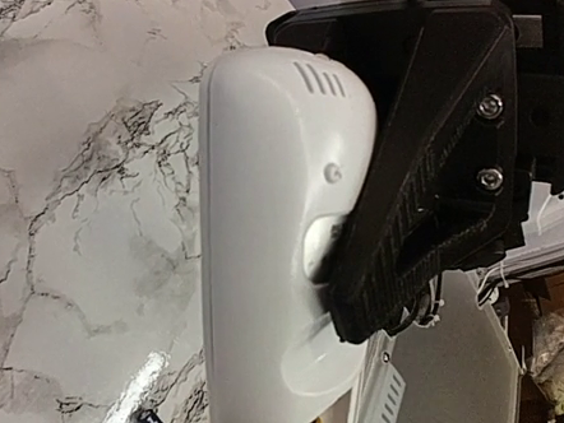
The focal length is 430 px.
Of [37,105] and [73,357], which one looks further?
[37,105]

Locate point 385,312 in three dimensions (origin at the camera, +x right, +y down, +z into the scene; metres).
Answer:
(0.020, 0.019, 0.080)

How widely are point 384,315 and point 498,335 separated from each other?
2.392ft

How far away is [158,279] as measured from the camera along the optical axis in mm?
240

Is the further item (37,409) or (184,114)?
(184,114)

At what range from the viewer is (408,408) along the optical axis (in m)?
0.39

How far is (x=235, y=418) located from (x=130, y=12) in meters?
0.31

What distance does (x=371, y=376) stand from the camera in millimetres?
360

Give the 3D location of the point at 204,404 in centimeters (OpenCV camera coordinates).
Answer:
(-4.5, 11.3, 23.2)

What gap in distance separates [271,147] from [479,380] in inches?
24.56

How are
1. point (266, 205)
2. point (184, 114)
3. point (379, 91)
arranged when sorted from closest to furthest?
point (266, 205)
point (379, 91)
point (184, 114)

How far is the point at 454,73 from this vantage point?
8.4cm

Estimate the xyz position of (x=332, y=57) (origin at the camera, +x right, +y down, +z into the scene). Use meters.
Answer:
(0.014, -0.041, 0.111)

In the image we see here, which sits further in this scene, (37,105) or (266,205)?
(37,105)

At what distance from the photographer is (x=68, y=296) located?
19.6 cm

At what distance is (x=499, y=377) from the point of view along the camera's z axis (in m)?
0.63

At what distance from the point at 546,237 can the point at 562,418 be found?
2.79m

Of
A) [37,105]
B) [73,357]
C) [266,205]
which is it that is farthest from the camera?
[37,105]

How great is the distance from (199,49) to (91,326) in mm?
240

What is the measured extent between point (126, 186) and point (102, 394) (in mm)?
120

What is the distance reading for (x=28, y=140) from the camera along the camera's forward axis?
0.20 m

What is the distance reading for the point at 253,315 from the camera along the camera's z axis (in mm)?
72

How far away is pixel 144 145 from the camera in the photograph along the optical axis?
0.867 ft
